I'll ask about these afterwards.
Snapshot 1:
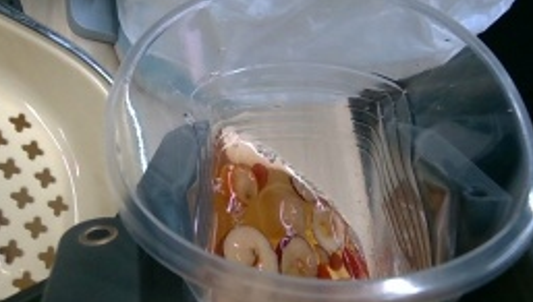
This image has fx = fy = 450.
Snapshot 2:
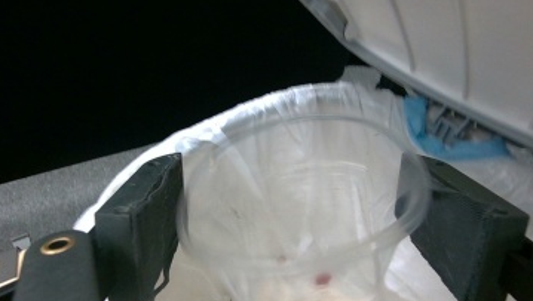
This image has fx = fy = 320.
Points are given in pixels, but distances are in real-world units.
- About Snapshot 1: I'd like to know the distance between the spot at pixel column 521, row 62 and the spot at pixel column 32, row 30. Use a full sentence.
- The Euclidean distance from the spot at pixel column 521, row 62 to the spot at pixel column 32, row 30 measures 65.6 inches.
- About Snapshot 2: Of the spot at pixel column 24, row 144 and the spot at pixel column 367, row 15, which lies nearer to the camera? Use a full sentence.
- Checking the spot at pixel column 24, row 144 against the spot at pixel column 367, row 15, the one with less depth is the spot at pixel column 367, row 15.
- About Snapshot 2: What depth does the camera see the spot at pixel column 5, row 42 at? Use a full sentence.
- The scene depth at the spot at pixel column 5, row 42 is 31.9 inches.
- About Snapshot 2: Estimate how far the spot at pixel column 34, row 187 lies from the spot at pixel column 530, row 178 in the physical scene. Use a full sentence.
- The vector from the spot at pixel column 530, row 178 to the spot at pixel column 34, row 187 has a length of 60.8 inches.
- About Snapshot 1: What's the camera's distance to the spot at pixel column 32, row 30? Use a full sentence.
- The range from the camera to the spot at pixel column 32, row 30 is 5.9 inches.
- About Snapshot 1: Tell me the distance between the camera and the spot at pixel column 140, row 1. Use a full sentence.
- From where the picture was taken, the spot at pixel column 140, row 1 is about 11.2 inches away.
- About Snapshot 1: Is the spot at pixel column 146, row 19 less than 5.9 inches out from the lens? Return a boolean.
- false
